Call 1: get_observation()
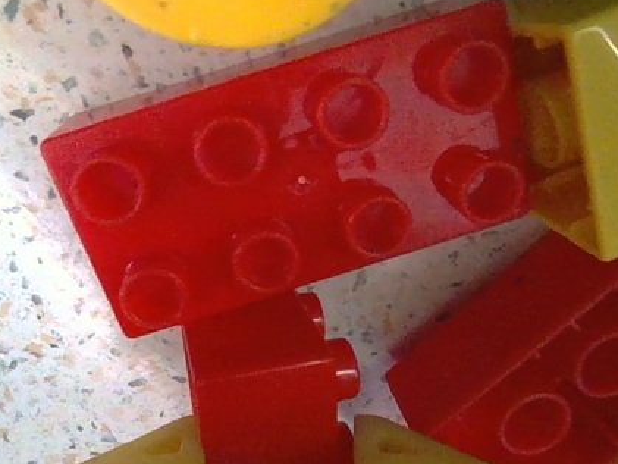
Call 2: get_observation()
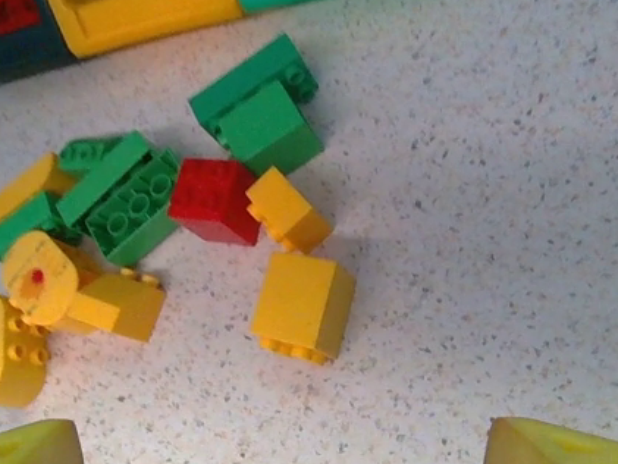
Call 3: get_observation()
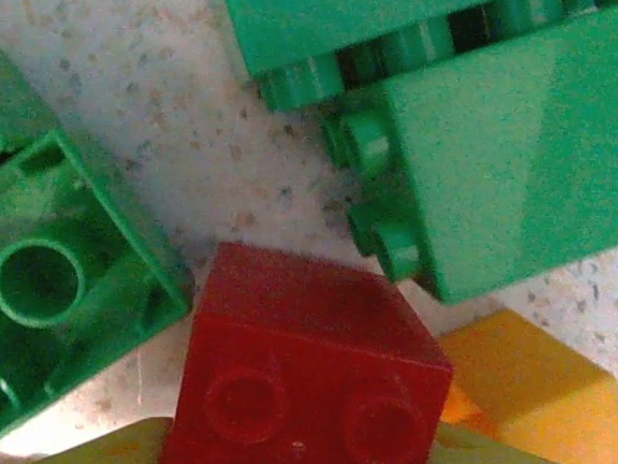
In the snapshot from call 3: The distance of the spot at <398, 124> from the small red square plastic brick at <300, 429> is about 4.0 centimetres.
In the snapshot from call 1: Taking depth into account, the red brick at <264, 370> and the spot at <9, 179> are 5.2 centimetres apart.
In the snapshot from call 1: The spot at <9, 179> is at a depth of 9.0 centimetres.
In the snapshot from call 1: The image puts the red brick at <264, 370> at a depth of 7.7 centimetres.
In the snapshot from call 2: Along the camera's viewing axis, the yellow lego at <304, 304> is 24.4 centimetres out.
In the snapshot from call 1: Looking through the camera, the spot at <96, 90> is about 8.8 centimetres away.
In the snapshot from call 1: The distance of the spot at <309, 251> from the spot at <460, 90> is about 3.0 centimetres.
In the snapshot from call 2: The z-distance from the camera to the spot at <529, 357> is 23.7 centimetres.
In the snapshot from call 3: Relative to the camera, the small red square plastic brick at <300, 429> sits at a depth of 7.1 centimetres.
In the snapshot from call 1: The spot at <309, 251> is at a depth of 8.4 centimetres.
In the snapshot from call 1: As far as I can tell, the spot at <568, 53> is 6.8 centimetres from the camera.
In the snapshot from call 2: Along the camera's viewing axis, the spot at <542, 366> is 23.4 centimetres out.
